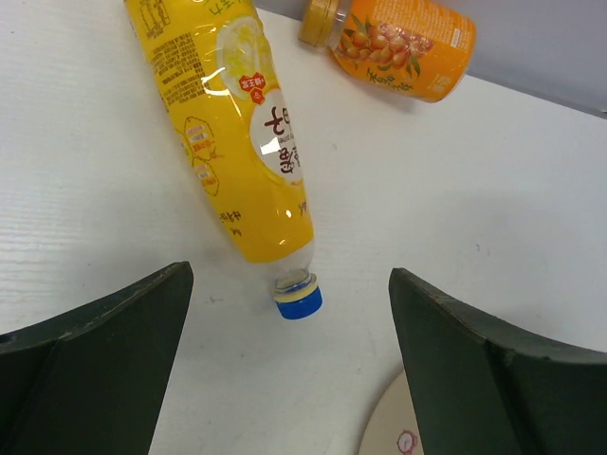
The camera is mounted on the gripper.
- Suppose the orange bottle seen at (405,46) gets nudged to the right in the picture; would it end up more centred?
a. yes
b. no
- b
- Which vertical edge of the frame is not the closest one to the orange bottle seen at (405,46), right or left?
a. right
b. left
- b
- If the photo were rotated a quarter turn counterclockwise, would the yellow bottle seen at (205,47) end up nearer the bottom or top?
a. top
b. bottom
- b
